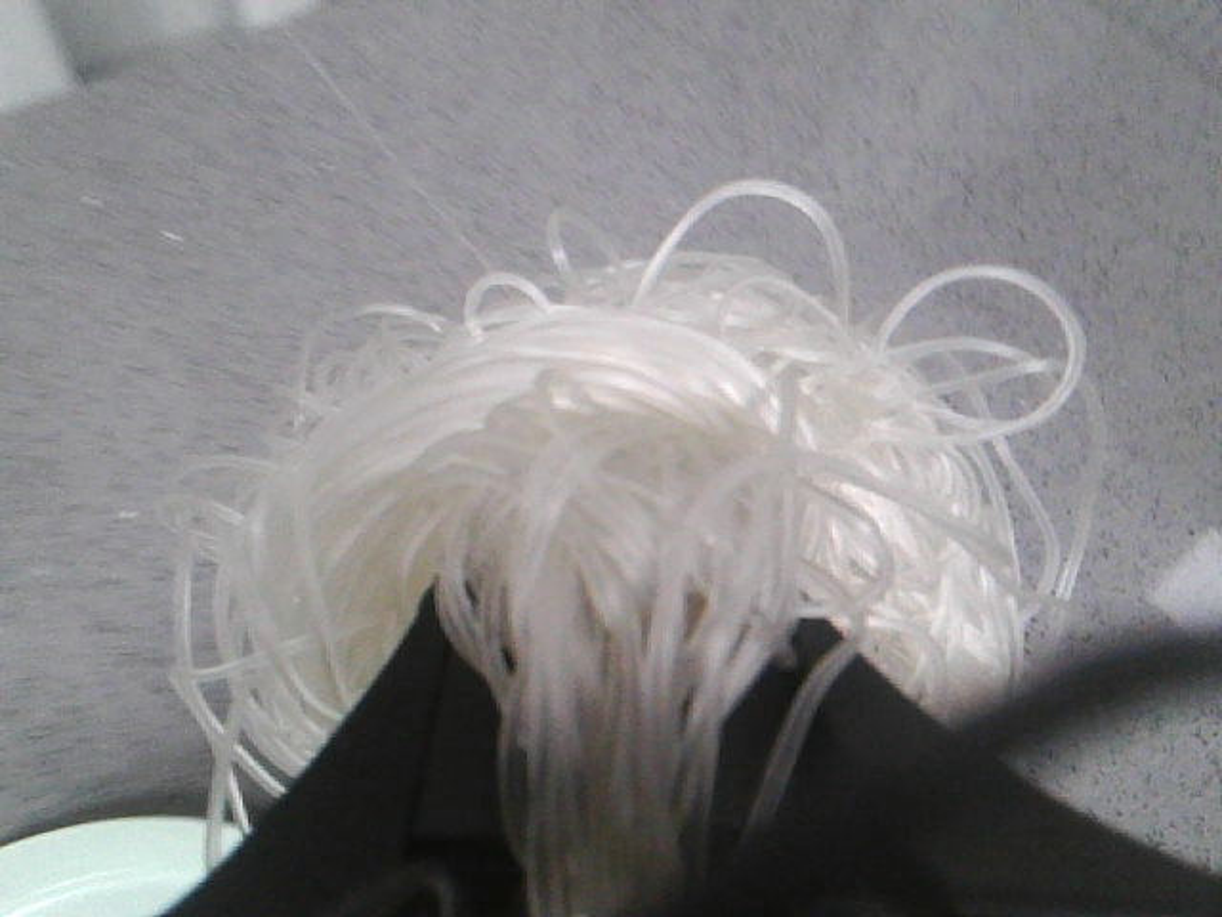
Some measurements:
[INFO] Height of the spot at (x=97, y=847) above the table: 2.5 cm
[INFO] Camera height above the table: 30.2 cm
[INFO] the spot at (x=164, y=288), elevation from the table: 0.0 cm
